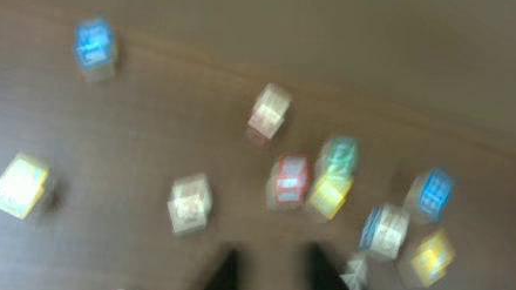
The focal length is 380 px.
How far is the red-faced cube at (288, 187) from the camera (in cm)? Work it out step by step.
True span ≈ 5.6 cm
Opposite edges: (288, 156), (288, 208)
Span in pixels = 208 − 156 = 52 px
Depth = focal length × true span / span in pixels = 380 × 5.6 / 52 = 40.9 cm
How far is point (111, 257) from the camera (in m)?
0.338
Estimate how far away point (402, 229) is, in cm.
38.5
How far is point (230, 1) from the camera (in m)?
0.371
